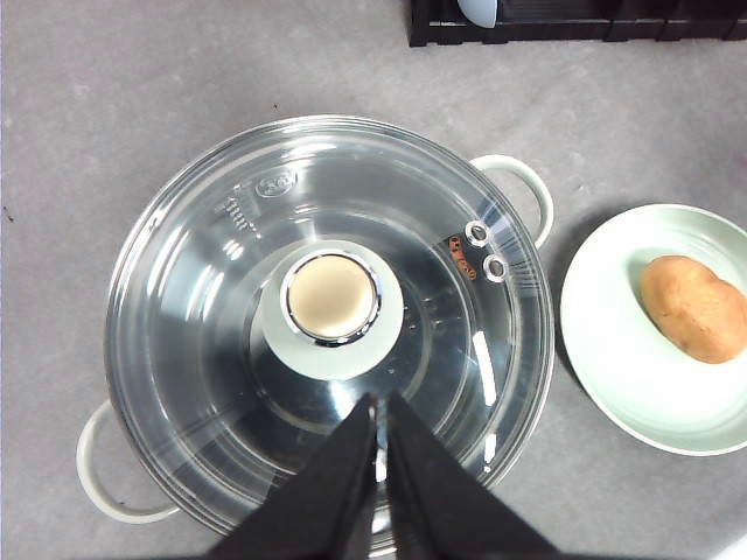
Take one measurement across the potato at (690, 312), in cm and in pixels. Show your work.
Physical size ≈ 6.0 cm
Edges: (671, 340), (717, 277)
Apparent size = sqrt((717 - 671)^2 + (340 - 277)^2) = 78 px
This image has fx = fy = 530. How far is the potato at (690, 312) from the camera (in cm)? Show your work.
Depth = focal length * physical size / apparent size = 530 * 6.0 / 78 = 40.8 cm
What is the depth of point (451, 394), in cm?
38.2
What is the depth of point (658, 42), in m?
0.528
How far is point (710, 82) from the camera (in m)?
0.521
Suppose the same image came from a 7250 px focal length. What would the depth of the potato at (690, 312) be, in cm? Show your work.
Depth = focal length * physical size / apparent size = 7250 * 6.0 / 78 = 557.7 cm
